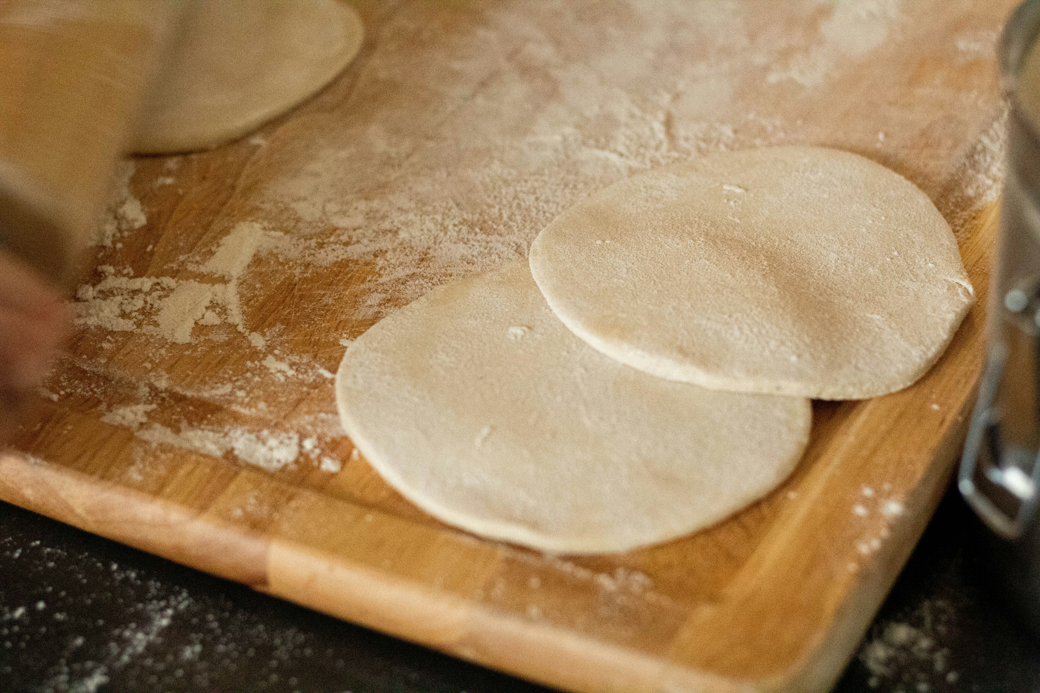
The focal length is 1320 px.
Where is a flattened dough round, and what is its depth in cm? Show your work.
Pixel: (552, 427)
Edge pixels: (340, 373), (777, 481)
Size in the image = sqrt((777 - 340)^2 + (481 - 373)^2) = 450 px
Actual size: about 13.5 cm
Distance from the camera = focal length * actual size / size in the image = 1320 * 13.5 / 450 = 39.6 cm
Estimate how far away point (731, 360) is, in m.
0.403
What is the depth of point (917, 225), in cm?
46.3
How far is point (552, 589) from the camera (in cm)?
37.2
